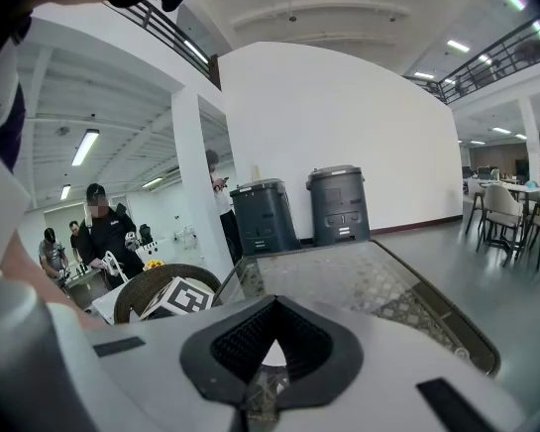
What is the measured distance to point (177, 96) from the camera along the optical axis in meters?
1.251

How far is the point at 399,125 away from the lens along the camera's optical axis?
61.72 inches

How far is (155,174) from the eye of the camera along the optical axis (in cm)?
359.8

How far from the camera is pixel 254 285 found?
0.461m

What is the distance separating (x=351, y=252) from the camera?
534 millimetres

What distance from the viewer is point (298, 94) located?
1.795 m

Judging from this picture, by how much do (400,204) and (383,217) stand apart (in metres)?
0.339

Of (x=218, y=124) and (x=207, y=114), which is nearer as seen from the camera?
(x=207, y=114)

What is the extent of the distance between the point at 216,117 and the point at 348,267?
2588 millimetres

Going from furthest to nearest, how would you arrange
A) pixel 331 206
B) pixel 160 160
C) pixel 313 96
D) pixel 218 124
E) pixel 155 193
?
pixel 155 193
pixel 160 160
pixel 218 124
pixel 313 96
pixel 331 206

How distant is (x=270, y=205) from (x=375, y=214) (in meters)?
1.639

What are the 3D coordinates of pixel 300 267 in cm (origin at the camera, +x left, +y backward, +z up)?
(-11.2, -52.2, -18.7)

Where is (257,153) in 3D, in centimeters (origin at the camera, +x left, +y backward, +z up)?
(19.4, -210.5, 92.4)

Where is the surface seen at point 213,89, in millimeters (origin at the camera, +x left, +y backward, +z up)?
(831, -1737, 1825)

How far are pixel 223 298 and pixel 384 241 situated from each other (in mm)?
2217

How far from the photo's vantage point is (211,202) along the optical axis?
1531mm

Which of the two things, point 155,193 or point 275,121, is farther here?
point 155,193

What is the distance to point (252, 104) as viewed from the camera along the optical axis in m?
1.954

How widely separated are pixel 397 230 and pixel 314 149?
1.800 meters

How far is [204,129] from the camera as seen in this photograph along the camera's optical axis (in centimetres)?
260.0

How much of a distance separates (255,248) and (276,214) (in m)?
0.423

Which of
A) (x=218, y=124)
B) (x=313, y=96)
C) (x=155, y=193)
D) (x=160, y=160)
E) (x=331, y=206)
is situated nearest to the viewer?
(x=331, y=206)

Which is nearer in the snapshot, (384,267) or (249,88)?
(384,267)
